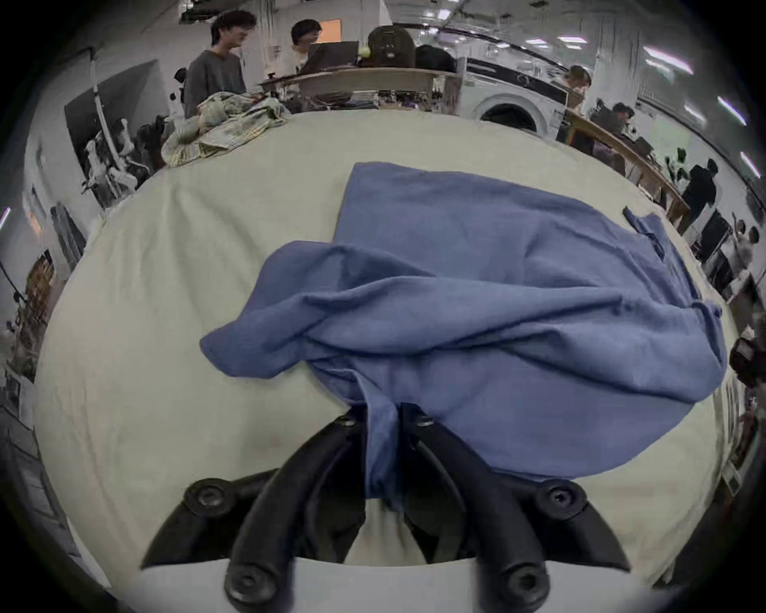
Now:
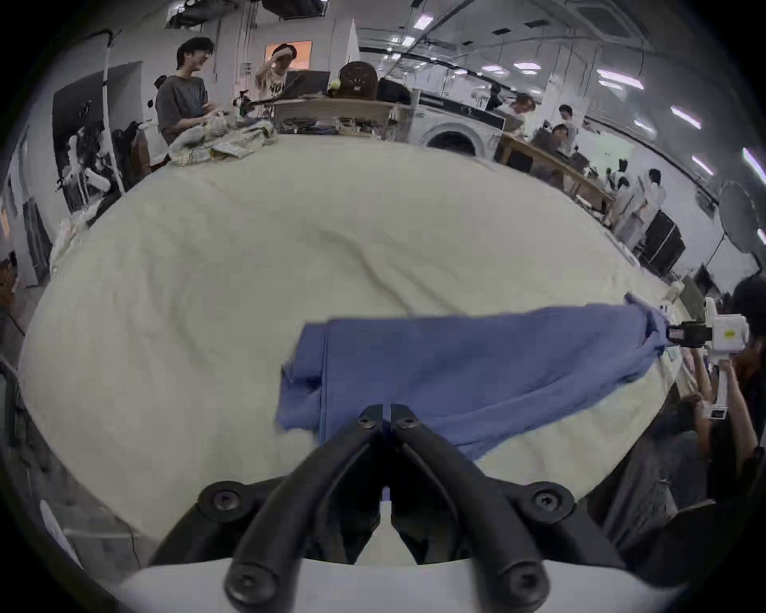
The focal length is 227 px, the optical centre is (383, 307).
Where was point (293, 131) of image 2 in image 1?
[325, 109]
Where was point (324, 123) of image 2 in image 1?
[360, 99]
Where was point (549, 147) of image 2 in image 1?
[613, 128]
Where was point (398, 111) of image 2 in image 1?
[443, 80]
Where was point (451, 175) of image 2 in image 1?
[530, 163]
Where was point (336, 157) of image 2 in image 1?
[358, 136]
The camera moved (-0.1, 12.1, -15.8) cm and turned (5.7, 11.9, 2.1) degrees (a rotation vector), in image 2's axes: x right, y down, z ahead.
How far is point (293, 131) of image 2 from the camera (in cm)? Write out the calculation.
Same point in image 1: (325, 109)
Lens distortion: too large to triangulate
Estimated depth ≈ 139.1 cm
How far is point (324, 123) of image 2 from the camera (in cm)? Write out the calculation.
Same point in image 1: (360, 99)
Lens distortion: too large to triangulate
Estimated depth ≈ 149.3 cm
